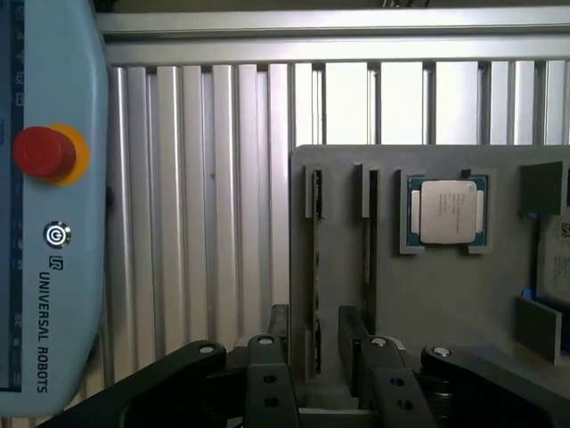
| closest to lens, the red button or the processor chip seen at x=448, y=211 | The red button |
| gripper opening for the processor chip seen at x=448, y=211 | 3.8 cm |
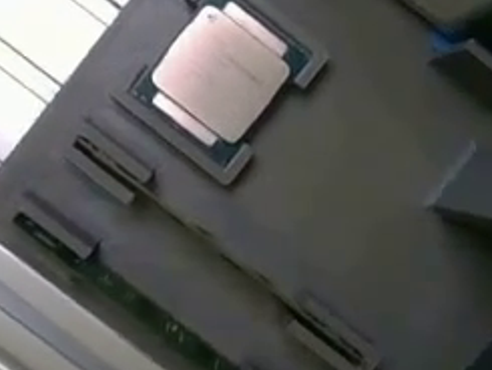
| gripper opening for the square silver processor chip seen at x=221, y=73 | 4.2 cm |
